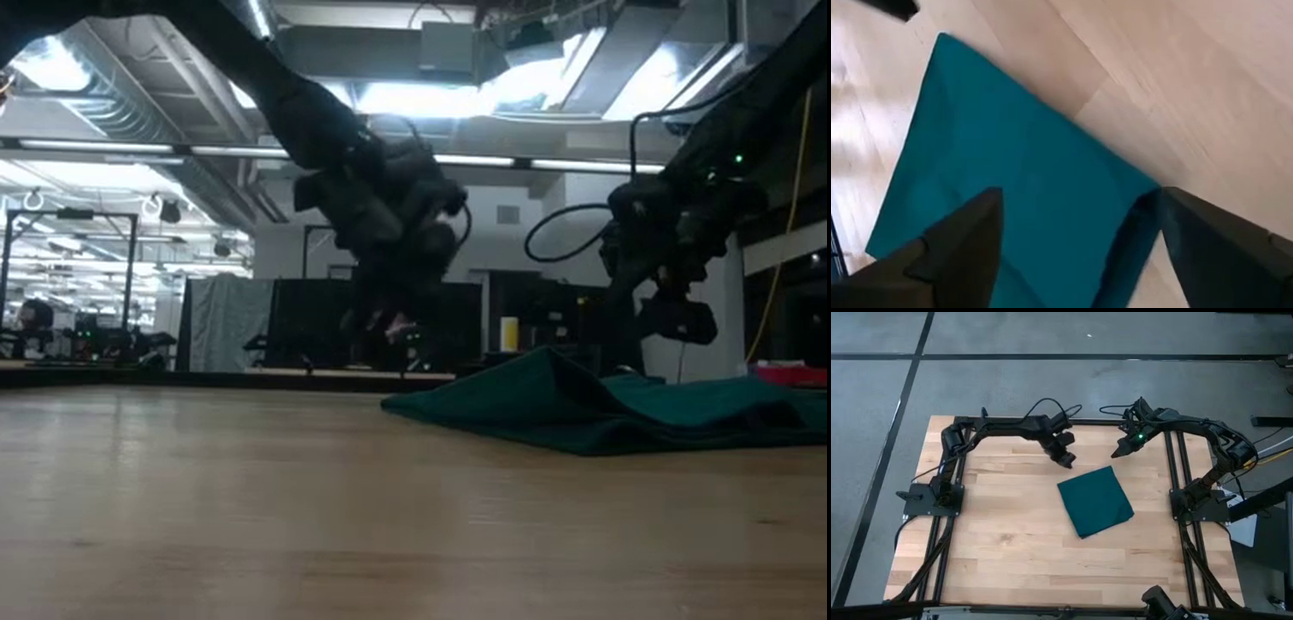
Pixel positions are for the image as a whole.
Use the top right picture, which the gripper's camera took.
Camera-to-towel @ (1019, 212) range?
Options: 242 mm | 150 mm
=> 242 mm
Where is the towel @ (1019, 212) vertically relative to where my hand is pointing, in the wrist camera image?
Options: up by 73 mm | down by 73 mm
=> down by 73 mm
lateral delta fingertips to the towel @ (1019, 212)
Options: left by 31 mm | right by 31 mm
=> left by 31 mm
